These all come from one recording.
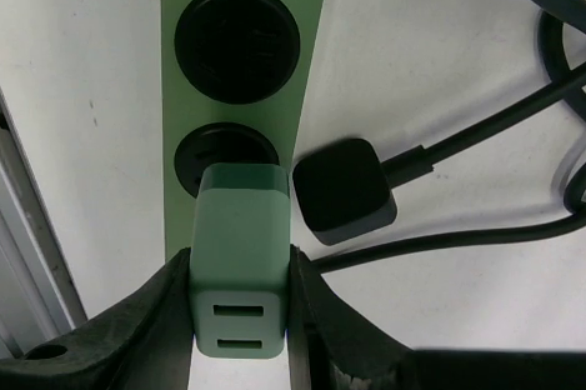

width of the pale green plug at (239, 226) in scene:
0.024 m
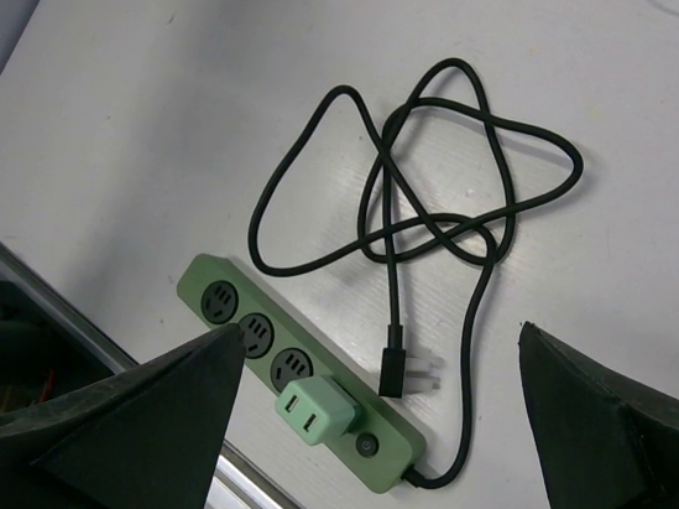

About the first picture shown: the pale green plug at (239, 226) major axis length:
0.055 m
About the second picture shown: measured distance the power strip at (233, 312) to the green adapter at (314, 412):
0.134 m
